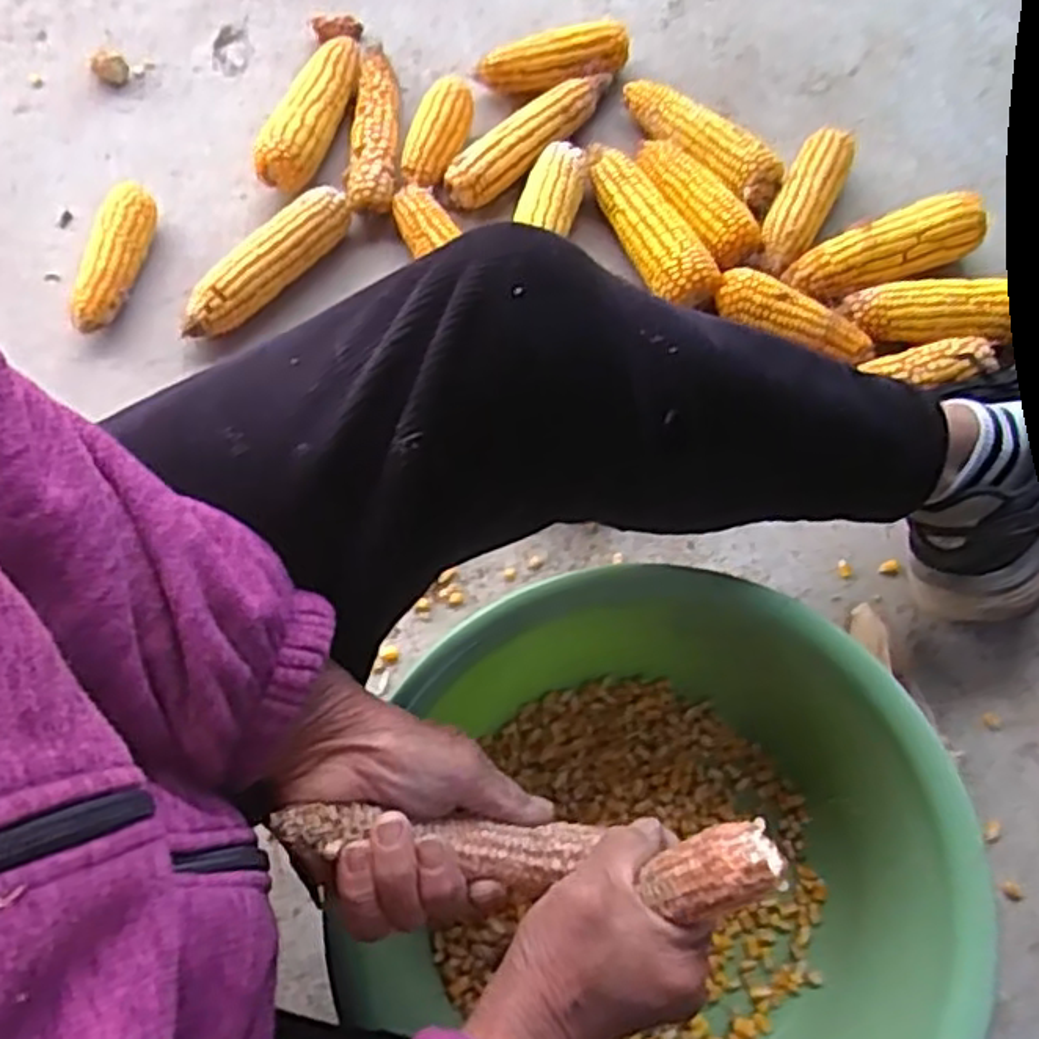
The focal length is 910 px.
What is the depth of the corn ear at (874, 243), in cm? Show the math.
Opposite edges: (785, 282), (985, 208)
Physical span ≈ 17.4 cm
Span in the image = √((985 - 785)² + (282 - 208)²) = 213 px
Distance = focal length × physical span / span in the image = 910 × 17.4 / 213 = 74.3 cm
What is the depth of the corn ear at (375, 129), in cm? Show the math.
Opposite edges: (379, 46), (361, 213)
Physical span ≈ 14.7 cm
Span in the image = √((379 - 361)² + (213 - 46)²) = 168 px
Distance = focal length × physical span / span in the image = 910 × 14.7 / 168 = 79.6 cm
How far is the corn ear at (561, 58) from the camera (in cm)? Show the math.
Opposite edges: (474, 78), (629, 36)
Physical span ≈ 14.6 cm
Span in the image = √((629 - 474)² + (78 - 36)²) = 161 px
Distance = focal length × physical span / span in the image = 910 × 14.6 / 161 = 82.5 cm
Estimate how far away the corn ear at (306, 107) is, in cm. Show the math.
Opposite edges: (354, 19), (270, 187)
Physical span ≈ 16.6 cm
Span in the image = √((354 - 270)² + (187 - 19)²) = 188 px
Distance = focal length × physical span / span in the image = 910 × 16.6 / 188 = 80.4 cm
